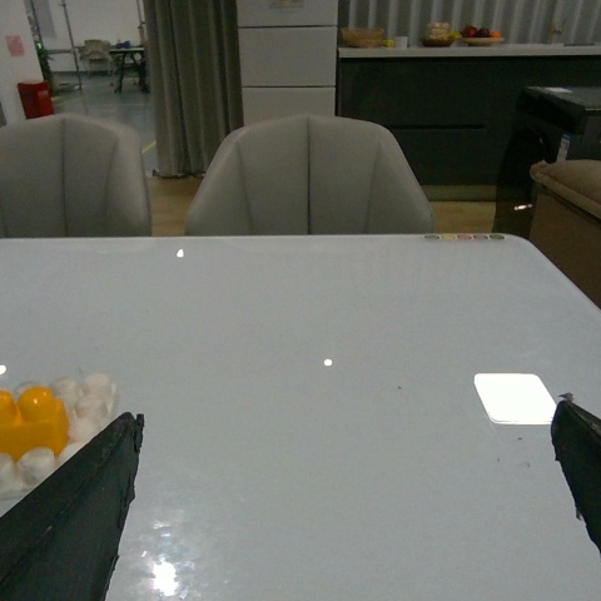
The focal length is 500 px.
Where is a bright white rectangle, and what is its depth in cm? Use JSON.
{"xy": [513, 397], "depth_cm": 50.7}
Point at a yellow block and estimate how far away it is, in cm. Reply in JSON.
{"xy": [10, 428], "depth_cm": 39.6}
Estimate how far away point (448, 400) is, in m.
0.506
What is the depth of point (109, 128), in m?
0.980
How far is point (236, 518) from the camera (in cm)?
38.4
